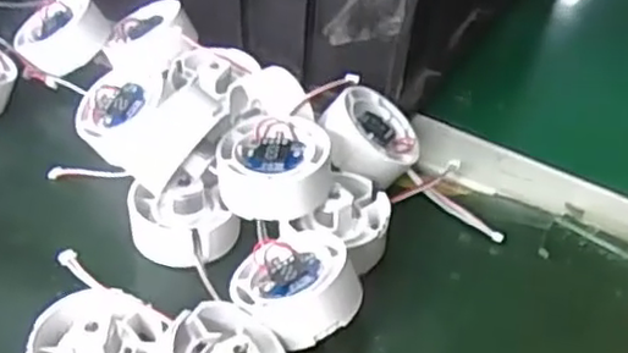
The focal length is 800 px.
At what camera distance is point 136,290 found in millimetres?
413

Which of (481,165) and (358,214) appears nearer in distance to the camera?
(358,214)

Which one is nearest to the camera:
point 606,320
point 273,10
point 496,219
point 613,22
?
point 606,320

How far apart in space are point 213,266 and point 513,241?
0.155 meters

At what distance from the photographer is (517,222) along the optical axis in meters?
0.423

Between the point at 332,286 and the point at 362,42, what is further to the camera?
the point at 362,42

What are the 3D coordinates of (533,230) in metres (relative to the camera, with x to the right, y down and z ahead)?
(0.115, 0.028, 0.419)

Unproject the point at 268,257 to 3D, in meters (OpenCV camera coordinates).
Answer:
(-0.021, 0.037, 0.370)

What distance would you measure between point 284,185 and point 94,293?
97 mm

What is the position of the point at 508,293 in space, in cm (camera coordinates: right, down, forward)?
(9.4, 5.7, 38.6)

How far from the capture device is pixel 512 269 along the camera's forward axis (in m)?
0.400

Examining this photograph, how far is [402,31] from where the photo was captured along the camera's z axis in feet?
1.427

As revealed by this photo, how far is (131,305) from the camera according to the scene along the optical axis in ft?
1.151

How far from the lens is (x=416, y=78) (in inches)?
19.31

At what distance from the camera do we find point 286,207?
375 mm

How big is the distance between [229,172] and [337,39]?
0.122 metres

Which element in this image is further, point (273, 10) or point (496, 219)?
point (273, 10)

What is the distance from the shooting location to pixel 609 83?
727mm

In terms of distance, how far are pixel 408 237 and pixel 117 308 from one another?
0.155 meters

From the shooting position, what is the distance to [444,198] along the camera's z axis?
16.94 inches

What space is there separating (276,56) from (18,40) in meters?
0.157

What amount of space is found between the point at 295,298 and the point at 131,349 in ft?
0.238

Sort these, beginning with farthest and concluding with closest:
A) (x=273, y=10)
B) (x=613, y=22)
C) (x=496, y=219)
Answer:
(x=613, y=22)
(x=273, y=10)
(x=496, y=219)
